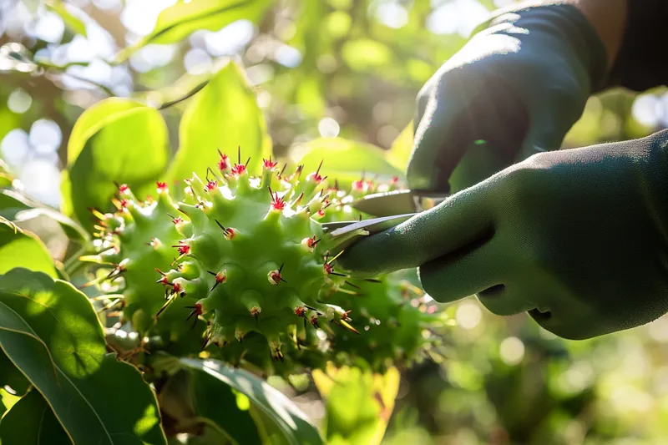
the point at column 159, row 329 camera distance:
36.3cm
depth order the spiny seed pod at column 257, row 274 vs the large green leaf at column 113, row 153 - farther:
the large green leaf
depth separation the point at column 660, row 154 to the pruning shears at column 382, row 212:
7.0cm
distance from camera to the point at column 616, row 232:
32.8cm
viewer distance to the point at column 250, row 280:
33.1cm
